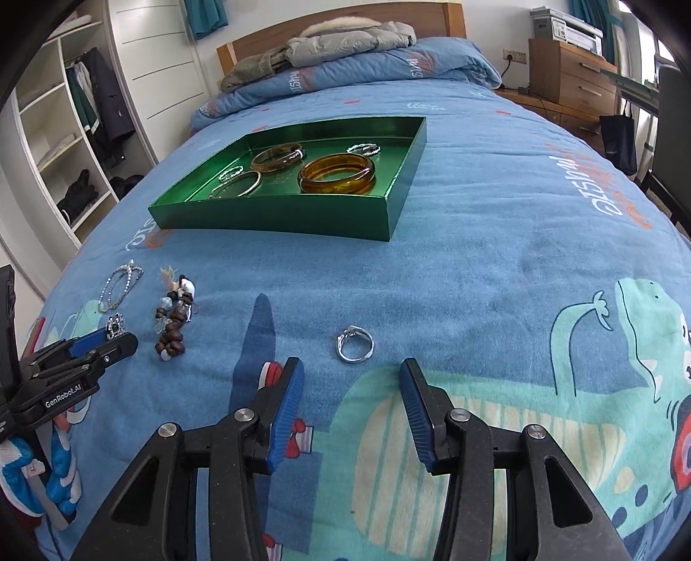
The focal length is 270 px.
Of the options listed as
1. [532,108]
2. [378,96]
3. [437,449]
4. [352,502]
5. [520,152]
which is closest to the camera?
[437,449]

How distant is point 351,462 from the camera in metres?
0.10

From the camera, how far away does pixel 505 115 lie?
1.316 feet

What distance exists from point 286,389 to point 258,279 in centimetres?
10.0

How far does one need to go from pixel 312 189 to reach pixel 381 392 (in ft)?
0.59

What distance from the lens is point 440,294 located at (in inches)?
5.60

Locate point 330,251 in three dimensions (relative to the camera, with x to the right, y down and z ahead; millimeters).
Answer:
(-14, -29, 178)

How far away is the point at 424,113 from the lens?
0.42 metres

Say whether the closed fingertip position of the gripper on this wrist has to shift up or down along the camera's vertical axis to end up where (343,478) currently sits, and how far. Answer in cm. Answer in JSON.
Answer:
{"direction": "down", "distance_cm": 4.4}

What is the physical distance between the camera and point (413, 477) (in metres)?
0.09

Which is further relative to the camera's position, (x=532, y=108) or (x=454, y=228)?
(x=532, y=108)

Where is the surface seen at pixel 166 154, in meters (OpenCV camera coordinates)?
(-1.106, -0.836, 1.140)

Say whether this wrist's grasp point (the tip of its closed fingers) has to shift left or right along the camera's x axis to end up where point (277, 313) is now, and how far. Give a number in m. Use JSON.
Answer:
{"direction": "left", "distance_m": 0.045}

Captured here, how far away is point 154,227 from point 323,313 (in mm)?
304

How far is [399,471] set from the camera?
0.09 metres

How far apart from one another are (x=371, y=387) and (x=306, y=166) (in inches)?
8.69

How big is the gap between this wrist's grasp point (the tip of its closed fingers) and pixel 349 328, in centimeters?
2.1

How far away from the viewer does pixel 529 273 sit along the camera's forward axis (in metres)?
0.14

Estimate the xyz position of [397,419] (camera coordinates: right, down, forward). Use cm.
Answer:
(2.0, 5.5, 10.8)

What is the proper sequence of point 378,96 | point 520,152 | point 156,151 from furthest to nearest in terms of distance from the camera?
point 156,151
point 378,96
point 520,152

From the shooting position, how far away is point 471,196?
19.9 centimetres

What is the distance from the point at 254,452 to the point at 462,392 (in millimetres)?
90

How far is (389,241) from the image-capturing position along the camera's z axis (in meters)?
0.17

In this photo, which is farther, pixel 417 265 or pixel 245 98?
pixel 245 98

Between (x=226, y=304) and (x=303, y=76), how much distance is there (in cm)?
124.4

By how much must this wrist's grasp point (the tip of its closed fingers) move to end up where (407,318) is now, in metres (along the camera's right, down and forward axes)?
(0.028, -0.024, 0.008)
